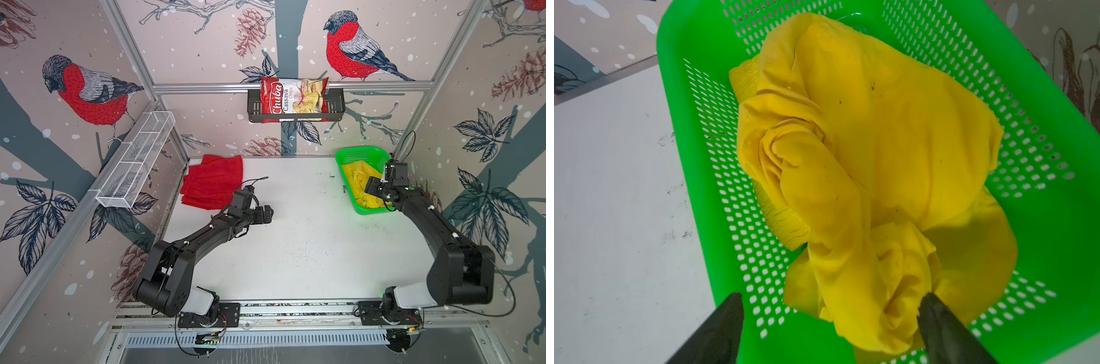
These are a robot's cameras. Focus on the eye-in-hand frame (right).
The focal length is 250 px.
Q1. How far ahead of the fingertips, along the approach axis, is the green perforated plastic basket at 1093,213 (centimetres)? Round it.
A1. The forward offset of the green perforated plastic basket at 1093,213 from the gripper's fingertips along the approach axis is 6 centimetres.

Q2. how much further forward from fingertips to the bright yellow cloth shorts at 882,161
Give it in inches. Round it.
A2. The bright yellow cloth shorts at 882,161 lies ahead of the gripper tips, along the gripper axis, by 6 inches.

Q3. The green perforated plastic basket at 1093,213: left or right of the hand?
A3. Compared with the jaws, the green perforated plastic basket at 1093,213 is off to the right.

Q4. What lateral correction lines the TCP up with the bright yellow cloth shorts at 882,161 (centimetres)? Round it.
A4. To line the gripper up with the bright yellow cloth shorts at 882,161, it needs to move 5 centimetres to the right.

